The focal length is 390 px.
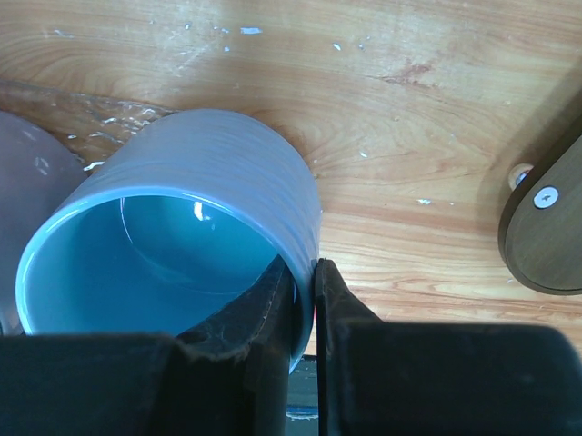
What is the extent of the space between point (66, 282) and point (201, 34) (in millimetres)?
113

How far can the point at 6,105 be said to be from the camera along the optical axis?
188mm

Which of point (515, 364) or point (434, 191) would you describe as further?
point (434, 191)

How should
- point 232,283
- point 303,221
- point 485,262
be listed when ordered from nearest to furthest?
1. point 303,221
2. point 232,283
3. point 485,262

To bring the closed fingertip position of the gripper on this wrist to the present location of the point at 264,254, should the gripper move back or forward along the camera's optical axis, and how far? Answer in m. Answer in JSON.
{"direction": "forward", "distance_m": 0.037}

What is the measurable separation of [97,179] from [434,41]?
0.147 meters

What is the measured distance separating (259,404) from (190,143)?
91 millimetres

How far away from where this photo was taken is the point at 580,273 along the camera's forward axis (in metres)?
0.209

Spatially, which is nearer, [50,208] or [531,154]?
[50,208]

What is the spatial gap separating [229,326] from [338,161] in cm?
13.7

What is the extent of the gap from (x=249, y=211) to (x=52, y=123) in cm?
13.4

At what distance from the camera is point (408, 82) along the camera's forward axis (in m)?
0.179

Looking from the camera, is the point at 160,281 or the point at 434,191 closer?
the point at 160,281

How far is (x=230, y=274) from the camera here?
0.192 meters

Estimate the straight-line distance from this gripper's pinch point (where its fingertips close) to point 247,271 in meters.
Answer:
0.049

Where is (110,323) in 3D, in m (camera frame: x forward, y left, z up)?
(0.160, 0.071, -0.042)

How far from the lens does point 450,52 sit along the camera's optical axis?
171 mm

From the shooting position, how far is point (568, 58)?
0.171 metres

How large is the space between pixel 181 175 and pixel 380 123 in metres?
0.111

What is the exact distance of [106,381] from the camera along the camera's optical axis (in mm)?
33

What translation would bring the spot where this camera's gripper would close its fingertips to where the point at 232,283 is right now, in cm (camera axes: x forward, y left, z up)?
(4.3, 3.4, -1.5)

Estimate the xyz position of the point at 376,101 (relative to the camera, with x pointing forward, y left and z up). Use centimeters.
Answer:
(18.4, -4.1, 5.6)

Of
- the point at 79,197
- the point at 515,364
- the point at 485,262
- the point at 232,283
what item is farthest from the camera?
the point at 485,262

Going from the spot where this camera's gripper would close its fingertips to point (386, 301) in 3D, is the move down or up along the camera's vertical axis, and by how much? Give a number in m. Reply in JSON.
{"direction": "down", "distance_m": 0.038}

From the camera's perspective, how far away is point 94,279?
0.158 meters

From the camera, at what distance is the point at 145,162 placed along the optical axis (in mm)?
123

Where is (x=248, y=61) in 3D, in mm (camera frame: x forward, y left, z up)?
(175, 19, 70)
